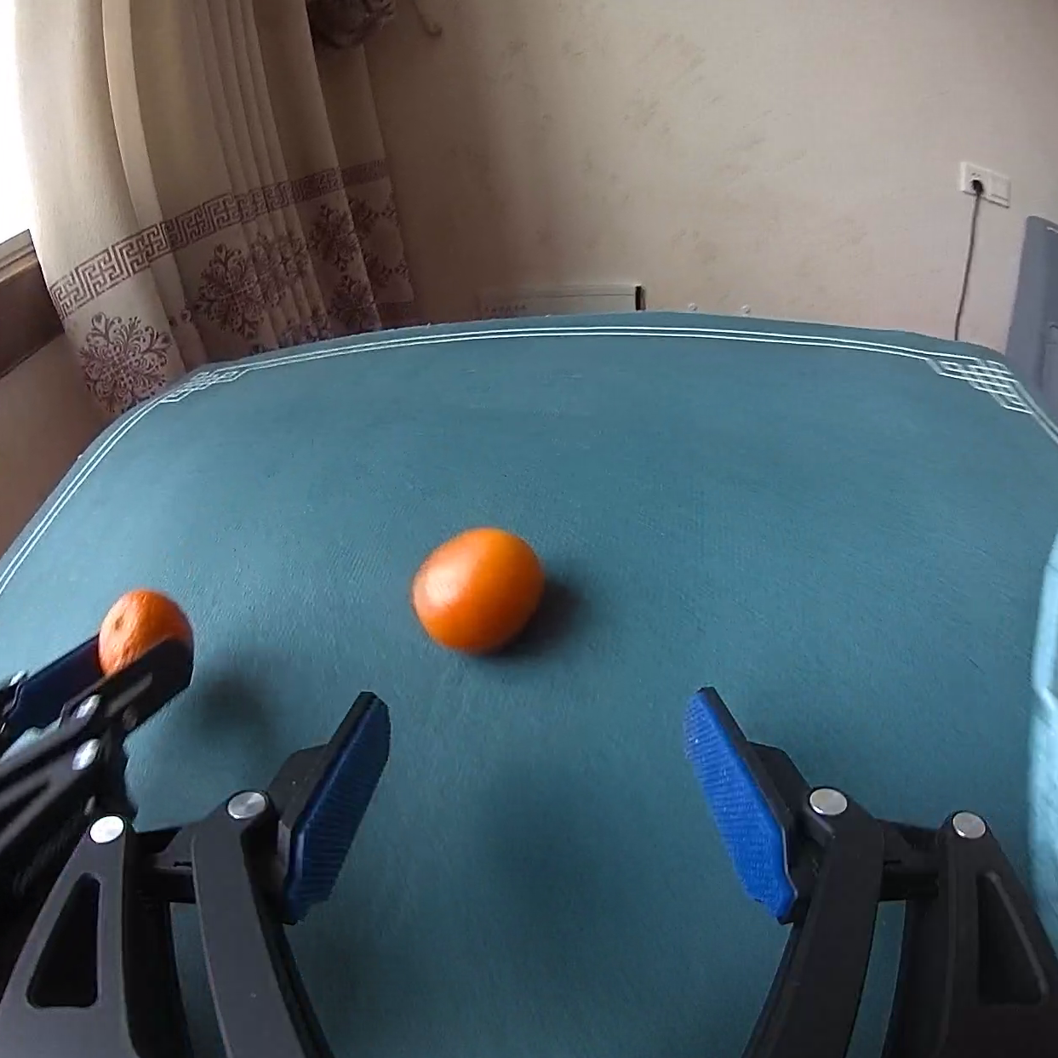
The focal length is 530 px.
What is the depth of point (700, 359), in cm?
29.4
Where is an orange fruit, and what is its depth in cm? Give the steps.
Location: (478, 589)
Endpoints: (426, 629), (532, 550)
Span in the image = sqrt((532 - 426)^2 + (629 - 550)^2) = 132 px
Physical span: about 4.0 cm
Distance from the camera = focal length * physical span / span in the image = 530 * 4.0 / 132 = 16.1 cm
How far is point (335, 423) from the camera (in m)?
0.29
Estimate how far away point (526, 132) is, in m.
0.91
